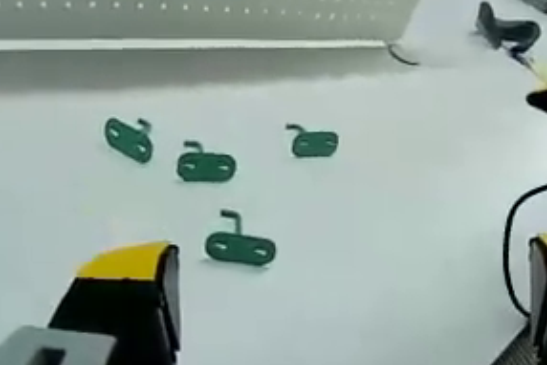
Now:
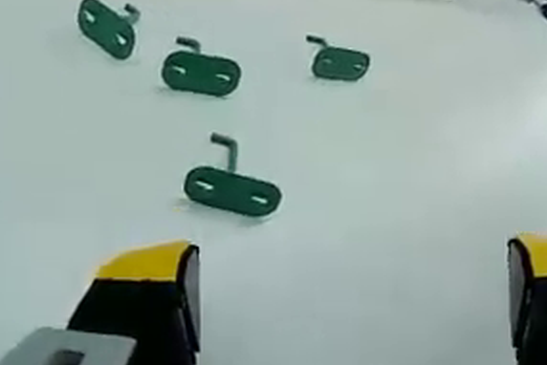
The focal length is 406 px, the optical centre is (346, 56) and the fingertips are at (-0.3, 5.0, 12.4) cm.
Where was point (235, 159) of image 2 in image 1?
[240, 226]
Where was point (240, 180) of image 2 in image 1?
[245, 239]
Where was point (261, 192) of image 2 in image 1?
[261, 246]
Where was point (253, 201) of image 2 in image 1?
[256, 253]
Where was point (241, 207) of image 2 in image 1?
[247, 258]
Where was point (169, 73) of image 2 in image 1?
[182, 169]
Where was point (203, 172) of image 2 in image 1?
[218, 236]
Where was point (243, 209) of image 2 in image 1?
[249, 260]
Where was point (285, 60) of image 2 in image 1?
[271, 147]
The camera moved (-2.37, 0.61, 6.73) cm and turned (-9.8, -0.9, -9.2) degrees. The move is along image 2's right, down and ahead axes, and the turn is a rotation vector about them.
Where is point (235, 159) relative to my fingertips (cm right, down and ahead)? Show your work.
In image 1: (240, 226)
Lens distortion: too large to triangulate
Estimated depth ≈ 19.7 cm
Right of the camera ≈ -5.7 cm
Down from the camera ≈ 5.2 cm
From the fingertips = (right, down, depth) - fingertips = (-5.7, 5.2, 19.7) - (-0.3, 5.0, 12.4) = (-5.4, 0.2, 7.3) cm
Between the fingers? no
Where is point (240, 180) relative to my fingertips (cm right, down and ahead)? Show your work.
In image 1: (245, 239)
Lens distortion: too large to triangulate
Estimated depth ≈ 16.7 cm
Right of the camera ≈ -4.7 cm
Down from the camera ≈ 5.4 cm
From the fingertips = (right, down, depth) - fingertips = (-4.7, 5.4, 16.7) - (-0.3, 5.0, 12.4) = (-4.4, 0.4, 4.3) cm
Between the fingers? no
